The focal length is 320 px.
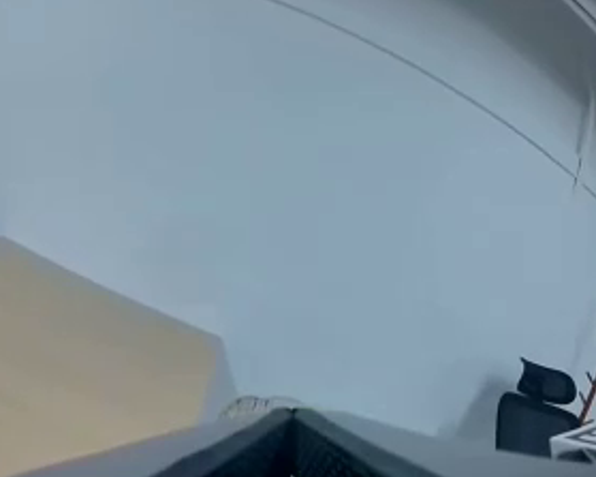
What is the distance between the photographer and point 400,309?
1.27 m

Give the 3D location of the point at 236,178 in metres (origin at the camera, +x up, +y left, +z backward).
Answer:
(0.225, 0.230, -1.178)

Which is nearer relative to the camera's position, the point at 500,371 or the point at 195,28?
the point at 195,28

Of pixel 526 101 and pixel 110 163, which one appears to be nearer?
pixel 110 163

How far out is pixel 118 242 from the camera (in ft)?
3.62

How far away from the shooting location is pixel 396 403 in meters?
1.26

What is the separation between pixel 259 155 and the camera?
1.19 meters

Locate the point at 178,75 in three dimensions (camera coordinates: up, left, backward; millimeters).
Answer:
(647, 467, -1155)

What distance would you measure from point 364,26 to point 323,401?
5.278 ft

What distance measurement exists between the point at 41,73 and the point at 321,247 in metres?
1.39

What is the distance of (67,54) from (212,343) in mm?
1333

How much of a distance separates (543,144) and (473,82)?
1.663 feet

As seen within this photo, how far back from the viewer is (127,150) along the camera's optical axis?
1.12 m

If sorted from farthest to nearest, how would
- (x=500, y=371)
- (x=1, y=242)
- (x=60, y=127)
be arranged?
(x=500, y=371) → (x=60, y=127) → (x=1, y=242)

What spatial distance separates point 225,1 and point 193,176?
796mm

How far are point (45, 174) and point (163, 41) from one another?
2.345 ft

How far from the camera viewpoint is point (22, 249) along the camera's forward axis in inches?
39.80

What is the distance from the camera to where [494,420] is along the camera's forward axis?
4.388ft

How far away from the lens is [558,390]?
110.9 cm

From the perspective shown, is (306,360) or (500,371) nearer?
(306,360)

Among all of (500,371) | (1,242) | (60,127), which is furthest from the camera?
(500,371)

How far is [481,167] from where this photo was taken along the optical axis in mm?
1350

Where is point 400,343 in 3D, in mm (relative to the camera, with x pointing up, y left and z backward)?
(-431, -425, -1264)
